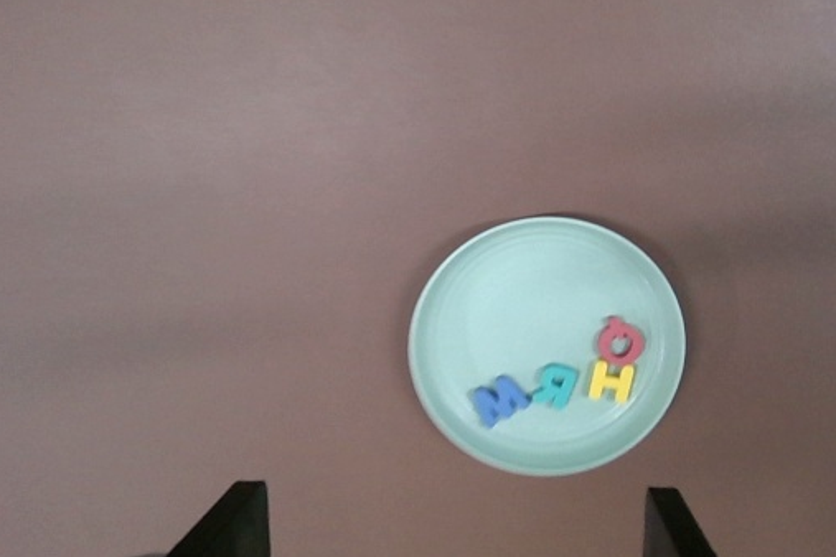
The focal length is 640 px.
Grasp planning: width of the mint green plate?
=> From the image, the width of the mint green plate is estimated at 20.1 cm.
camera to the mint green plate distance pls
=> Seen from the camera, the mint green plate lies at a depth of 48.4 cm.
